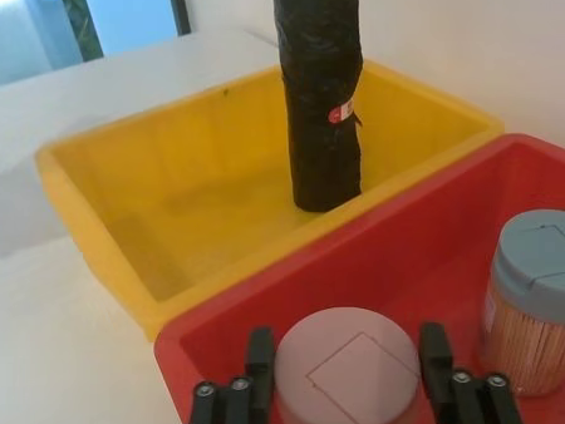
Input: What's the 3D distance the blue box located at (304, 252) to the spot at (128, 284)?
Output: I don't see any blue box in this image.
Input: Can you see the pink-lidded jar? Return a boolean.
Output: True
